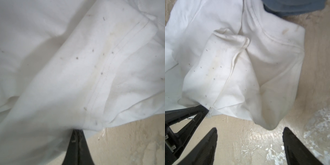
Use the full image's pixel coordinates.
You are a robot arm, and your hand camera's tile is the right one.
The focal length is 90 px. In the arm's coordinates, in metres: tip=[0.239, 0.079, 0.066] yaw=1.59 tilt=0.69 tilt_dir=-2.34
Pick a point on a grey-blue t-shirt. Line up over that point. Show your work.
Grey-blue t-shirt: pixel (290, 5)
Spot straight below the gripper: (266, 117)
Gap right in the image ≈ 0.036 m
Gap up in the image ≈ 0.136 m
Image right, in the arm's axes = (cos(yaw), sin(yaw)) = (cos(1.59), sin(1.59)) = (-0.019, 1.000)
Image up, in the arm's axes = (-sin(yaw), cos(yaw)) = (-1.000, -0.019)
Move = gap right × image right + gap up × image up = 0.036 × (-0.019, 1.000) + 0.136 × (-1.000, -0.019) = (-0.137, 0.033) m
New position = tip + move = (0.239, 0.079) + (-0.137, 0.033) = (0.102, 0.112) m
Length of the move = √((-0.137)² + 0.033²) = 0.141 m
Lined up before moving (within 0.02 m)? 0.141 ≥ 0.02, so no
